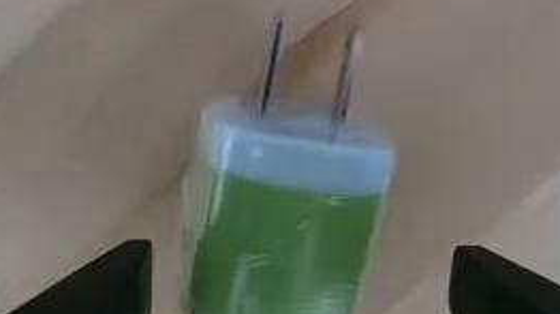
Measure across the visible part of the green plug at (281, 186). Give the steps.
Physical size ≈ 3.2 cm
Endpoints: (193, 163), (383, 214)
Apparent size = √((383 − 193)² + (214 − 163)²) = 197 px
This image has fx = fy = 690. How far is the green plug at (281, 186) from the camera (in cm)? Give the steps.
Distance = focal length × physical size ÷ apparent size = 690 × 3.2 ÷ 197 = 11.2 cm
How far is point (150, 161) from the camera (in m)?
0.13
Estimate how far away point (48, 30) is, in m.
0.12
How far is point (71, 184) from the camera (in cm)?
13.0
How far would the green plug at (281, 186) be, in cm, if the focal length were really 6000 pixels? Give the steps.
Distance = focal length × physical size ÷ apparent size = 6000 × 3.2 ÷ 197 = 97.5 cm
